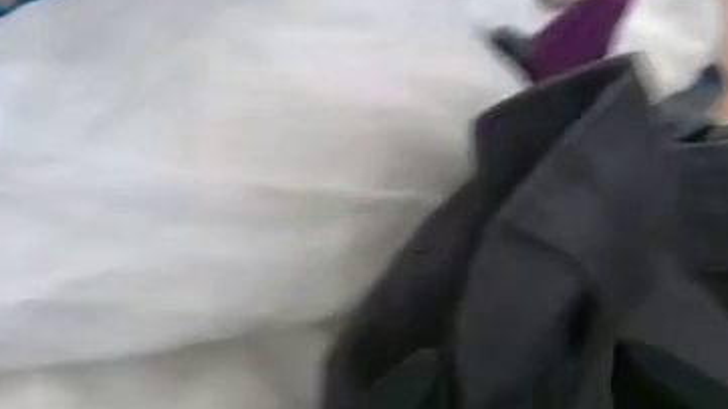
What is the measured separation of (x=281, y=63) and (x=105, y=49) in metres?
0.051

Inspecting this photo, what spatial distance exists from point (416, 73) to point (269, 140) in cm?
5.7

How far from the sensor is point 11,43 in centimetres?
21.9

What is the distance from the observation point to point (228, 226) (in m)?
0.188

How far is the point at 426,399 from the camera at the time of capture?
8.2 centimetres

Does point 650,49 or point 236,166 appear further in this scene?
point 650,49

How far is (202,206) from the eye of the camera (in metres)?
0.186

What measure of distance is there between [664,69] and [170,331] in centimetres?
27.6

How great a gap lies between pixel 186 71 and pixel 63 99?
0.033 m

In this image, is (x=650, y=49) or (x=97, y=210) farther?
(x=650, y=49)

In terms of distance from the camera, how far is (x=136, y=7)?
225 mm

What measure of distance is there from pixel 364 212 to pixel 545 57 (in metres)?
0.103

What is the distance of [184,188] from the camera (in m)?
0.186

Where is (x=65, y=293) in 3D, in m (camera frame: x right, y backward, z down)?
(-0.071, -0.171, 0.022)

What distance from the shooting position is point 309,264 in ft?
0.647

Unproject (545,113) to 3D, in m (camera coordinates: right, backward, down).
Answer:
(0.048, -0.169, -0.024)

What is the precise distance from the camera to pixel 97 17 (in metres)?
0.224

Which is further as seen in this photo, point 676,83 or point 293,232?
point 676,83

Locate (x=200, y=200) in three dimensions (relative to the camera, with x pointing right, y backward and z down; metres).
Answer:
(-0.043, -0.187, -0.001)

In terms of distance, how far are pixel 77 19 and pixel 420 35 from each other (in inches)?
4.26

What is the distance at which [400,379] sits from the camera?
0.288 ft
